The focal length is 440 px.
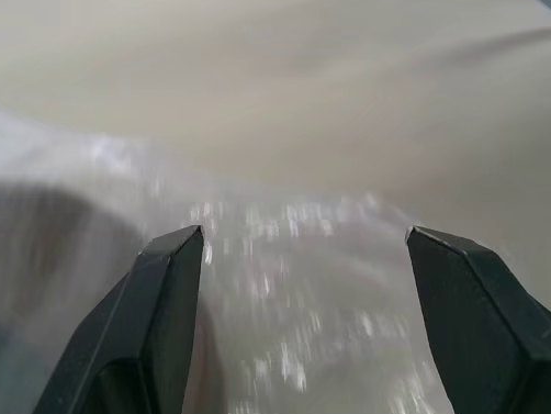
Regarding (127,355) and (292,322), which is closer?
(127,355)

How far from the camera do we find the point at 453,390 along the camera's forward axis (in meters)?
0.077

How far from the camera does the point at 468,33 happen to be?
225 millimetres

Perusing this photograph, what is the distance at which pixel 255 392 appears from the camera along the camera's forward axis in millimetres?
122

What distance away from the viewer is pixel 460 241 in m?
0.085

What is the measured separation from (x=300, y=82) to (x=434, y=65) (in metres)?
0.067

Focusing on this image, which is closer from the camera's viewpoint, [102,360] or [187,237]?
[102,360]

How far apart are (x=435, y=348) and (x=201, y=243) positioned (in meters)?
0.056

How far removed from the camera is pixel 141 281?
0.232 feet

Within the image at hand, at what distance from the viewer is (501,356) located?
0.210ft

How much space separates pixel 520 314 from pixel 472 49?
19.0 cm

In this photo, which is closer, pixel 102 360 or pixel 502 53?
pixel 102 360

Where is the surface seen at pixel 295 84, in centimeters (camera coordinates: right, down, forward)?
(1.1, -6.4, 22.8)

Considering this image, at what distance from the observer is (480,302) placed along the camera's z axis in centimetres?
7.0

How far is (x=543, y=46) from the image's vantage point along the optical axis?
0.686ft

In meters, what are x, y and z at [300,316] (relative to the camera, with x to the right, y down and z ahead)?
(0.008, 0.034, 0.134)

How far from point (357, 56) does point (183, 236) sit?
17.9cm

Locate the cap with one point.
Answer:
[2,246]
